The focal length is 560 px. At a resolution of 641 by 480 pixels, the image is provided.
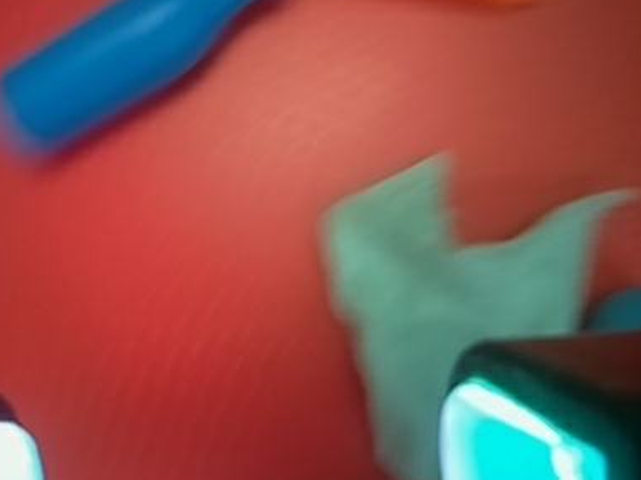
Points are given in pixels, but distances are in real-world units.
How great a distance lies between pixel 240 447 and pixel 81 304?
0.08 metres

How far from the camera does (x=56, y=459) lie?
210mm

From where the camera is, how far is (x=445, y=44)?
0.688ft

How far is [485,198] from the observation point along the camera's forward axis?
212 millimetres

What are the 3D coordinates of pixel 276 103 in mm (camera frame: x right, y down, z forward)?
(-16, -52, 209)

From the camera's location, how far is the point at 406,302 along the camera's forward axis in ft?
0.65

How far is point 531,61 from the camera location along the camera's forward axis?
21.1cm

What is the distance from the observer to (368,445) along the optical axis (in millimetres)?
213

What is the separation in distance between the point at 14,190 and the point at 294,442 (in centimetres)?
14.9

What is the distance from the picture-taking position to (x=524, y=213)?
0.21 meters

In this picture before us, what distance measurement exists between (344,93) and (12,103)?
12.0 centimetres

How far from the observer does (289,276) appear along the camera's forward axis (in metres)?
0.21

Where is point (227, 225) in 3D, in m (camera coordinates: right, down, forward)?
(-0.035, -0.005, 0.210)

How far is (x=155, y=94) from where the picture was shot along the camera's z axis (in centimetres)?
20.8

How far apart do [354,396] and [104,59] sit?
152 millimetres

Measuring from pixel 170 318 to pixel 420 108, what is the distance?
124mm

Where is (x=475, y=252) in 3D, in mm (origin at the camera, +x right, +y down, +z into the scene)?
(54, 4, 201)

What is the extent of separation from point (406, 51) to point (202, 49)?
7.6 centimetres
